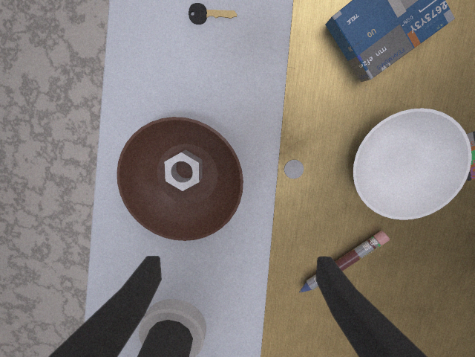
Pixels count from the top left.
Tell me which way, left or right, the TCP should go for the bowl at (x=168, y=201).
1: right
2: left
2
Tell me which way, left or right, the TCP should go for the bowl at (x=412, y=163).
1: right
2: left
1
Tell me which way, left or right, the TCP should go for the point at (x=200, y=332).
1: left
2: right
1
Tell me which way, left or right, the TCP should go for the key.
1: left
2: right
1
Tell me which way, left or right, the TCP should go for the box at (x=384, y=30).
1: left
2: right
2
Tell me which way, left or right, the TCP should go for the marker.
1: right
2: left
1
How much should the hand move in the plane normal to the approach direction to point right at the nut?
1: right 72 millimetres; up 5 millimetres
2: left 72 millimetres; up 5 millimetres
2
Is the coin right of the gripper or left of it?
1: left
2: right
2
